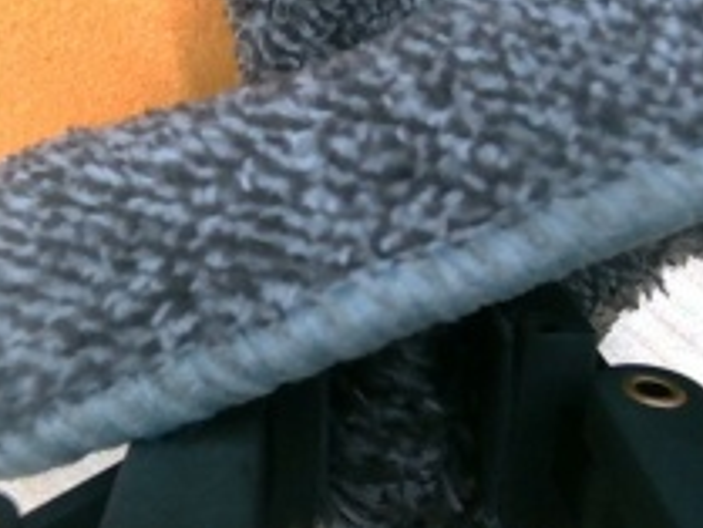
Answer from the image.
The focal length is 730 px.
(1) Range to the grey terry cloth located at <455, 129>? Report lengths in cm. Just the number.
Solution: 6.6
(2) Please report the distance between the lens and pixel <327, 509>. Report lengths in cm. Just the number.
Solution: 8.6
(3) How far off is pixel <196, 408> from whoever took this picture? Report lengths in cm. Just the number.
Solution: 6.6
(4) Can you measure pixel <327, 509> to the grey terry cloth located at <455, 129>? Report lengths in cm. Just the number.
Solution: 4.7
